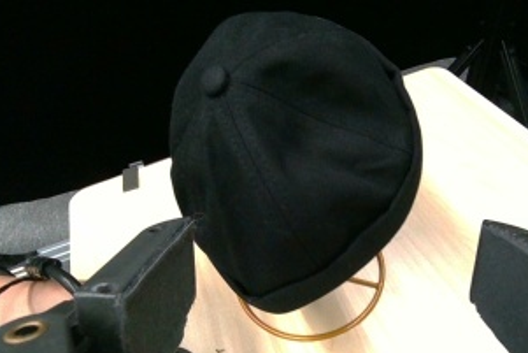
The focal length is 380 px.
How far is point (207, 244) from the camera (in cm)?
23.9
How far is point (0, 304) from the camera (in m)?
0.24
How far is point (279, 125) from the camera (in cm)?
20.2
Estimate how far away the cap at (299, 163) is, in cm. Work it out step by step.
True size: about 15.9 cm
Endpoints: (194, 58), (383, 247)
Apparent size = sqrt((383 - 194)^2 + (247 - 58)^2) = 267 px
Distance from the camera = focal length * true size / apparent size = 380 * 15.9 / 267 = 22.6 cm
